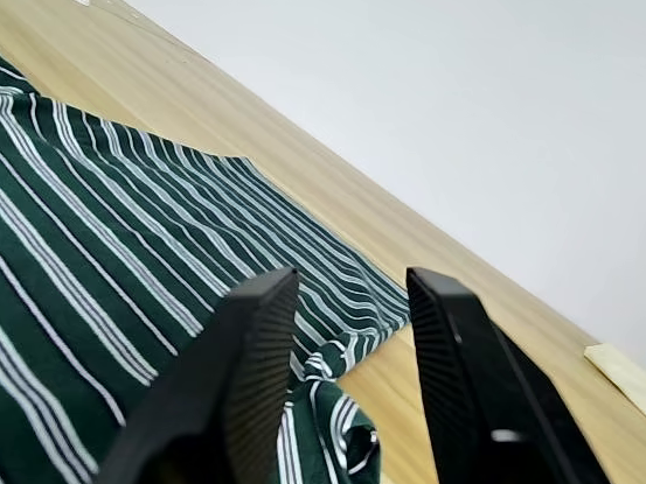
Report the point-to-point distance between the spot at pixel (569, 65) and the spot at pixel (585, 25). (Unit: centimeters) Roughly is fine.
6
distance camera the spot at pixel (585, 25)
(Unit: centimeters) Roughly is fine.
54
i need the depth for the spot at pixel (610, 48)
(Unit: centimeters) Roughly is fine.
54
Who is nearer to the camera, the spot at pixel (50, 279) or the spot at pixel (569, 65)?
spot at pixel (50, 279)
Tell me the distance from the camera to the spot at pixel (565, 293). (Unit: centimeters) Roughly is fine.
63
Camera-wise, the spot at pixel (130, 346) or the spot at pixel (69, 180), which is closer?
spot at pixel (130, 346)
